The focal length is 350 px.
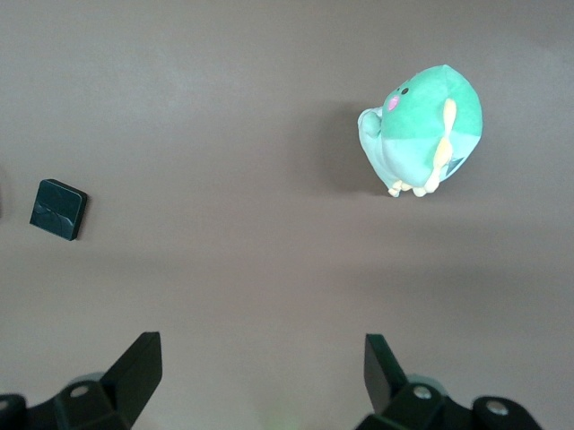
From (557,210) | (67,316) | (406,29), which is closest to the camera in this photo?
(406,29)

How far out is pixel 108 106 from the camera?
1.748ft

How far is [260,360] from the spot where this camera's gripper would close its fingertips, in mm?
493

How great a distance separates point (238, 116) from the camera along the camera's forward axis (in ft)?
1.729

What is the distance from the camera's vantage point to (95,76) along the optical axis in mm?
524

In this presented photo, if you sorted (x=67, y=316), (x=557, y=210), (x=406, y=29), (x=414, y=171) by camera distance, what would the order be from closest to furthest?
(x=414, y=171), (x=406, y=29), (x=557, y=210), (x=67, y=316)

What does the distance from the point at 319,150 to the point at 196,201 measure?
0.692ft

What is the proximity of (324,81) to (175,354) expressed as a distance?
0.526 metres

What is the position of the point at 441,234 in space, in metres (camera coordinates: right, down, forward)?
(0.242, 0.028, 0.550)

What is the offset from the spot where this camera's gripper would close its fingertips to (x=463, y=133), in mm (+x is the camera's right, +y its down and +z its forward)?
(186, -143, 183)

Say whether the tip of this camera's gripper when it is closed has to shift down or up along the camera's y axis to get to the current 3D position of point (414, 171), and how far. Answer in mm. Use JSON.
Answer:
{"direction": "up", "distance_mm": 109}

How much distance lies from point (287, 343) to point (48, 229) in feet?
1.451

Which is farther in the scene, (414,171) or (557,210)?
(557,210)

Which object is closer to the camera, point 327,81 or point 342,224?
point 327,81

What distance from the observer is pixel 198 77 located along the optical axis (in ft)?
1.698

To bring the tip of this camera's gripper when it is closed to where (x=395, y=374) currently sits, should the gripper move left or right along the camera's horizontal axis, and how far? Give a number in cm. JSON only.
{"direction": "right", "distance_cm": 4.6}

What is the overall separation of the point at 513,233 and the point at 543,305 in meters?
0.138

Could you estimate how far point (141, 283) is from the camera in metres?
0.594

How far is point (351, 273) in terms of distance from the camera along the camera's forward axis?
57.2 centimetres

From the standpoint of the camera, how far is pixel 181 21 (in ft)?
1.648

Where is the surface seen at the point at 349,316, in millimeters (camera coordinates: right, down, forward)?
(102, 170, 588)

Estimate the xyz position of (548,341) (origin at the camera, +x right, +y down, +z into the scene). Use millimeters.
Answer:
(436, 211, 579)

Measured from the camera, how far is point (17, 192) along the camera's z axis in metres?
0.569

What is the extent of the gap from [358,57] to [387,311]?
40.4 centimetres

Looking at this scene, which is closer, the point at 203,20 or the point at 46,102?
the point at 203,20

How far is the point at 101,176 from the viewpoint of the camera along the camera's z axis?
55.7cm

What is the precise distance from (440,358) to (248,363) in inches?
13.18
